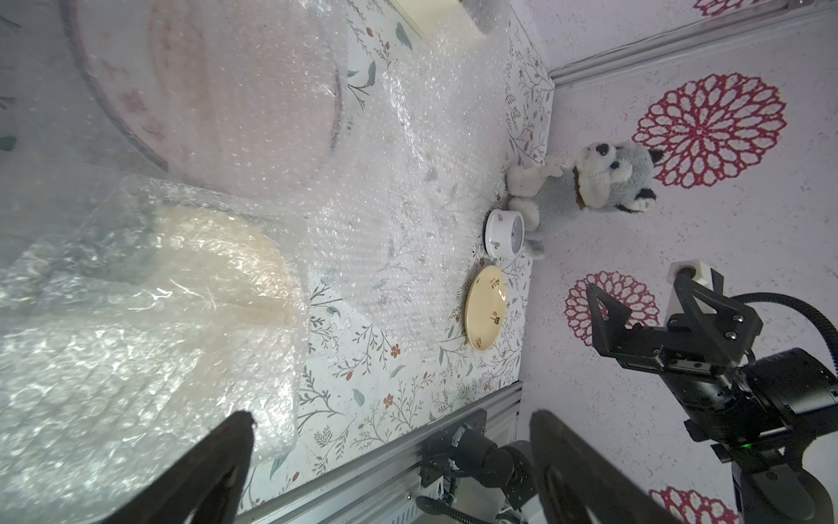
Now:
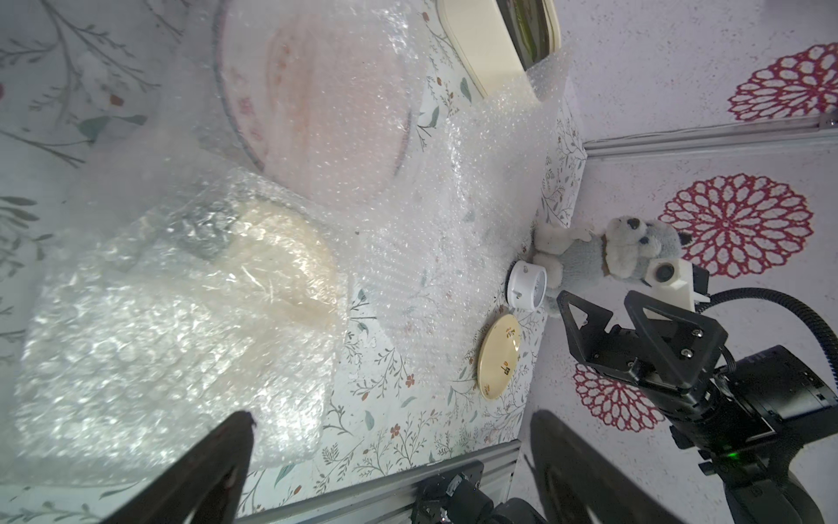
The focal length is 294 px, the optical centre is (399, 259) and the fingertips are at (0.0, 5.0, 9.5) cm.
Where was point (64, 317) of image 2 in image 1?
out of view
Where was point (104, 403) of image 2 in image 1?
[42, 449]
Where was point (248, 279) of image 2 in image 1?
[181, 291]
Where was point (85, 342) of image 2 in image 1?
[1, 395]
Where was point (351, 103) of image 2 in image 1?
[262, 76]
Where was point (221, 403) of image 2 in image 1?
[181, 419]
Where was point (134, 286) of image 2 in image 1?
[40, 327]
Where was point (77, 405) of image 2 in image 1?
[11, 458]
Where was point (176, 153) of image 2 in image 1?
[51, 174]
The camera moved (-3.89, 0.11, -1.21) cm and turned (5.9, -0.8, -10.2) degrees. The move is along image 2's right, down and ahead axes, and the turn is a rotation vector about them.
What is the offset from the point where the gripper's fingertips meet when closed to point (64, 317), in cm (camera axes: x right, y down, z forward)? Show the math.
Match in image 1: out of view, so can't triangulate
Depth by eye ≈ 15.3 cm
Right of the camera = (x − centre x) × depth / focal length = (64 − 399) × 15.3 / 294 = -17.4 cm
Down from the camera = (y − centre y) × depth / focal length = (317 − 259) × 15.3 / 294 = 3.0 cm
From the fingertips = (right, down, depth) − fingertips = (-17.4, 3.0, 15.3) − (0.0, 5.0, 9.5) = (-17.4, -2.0, 5.8) cm
Would closing now pinch that exact spot? no
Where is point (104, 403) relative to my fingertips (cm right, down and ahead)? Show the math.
Match in image 1: (42, 449)
Lens distortion: small
Corrected for the turn = (42, 449) rotated by (-5.9, 0.8, 10.2) degrees = (-2, 419)
Parallax in x = -2 − 104 = -106 px
Pixels from centre = -2 − 399 = -401 px
Depth = (focal length × move right − pixels from centre × move ahead) / parallax = (294 × (-3.89) − (-401) × (-1.21)) / (-106) = (-1143.66 − 485.21) / (-106) = -1628.87 / (-106) = 15.4 cm
Right of the camera ≈ -15.5 cm
Down from the camera ≈ 7.1 cm
From the fingertips = (right, down, depth) − fingertips = (-15.5, 7.1, 15.4) − (0.0, 5.0, 9.5) = (-15.5, 2.1, 5.9) cm
Would closing now pinch that exact spot? no
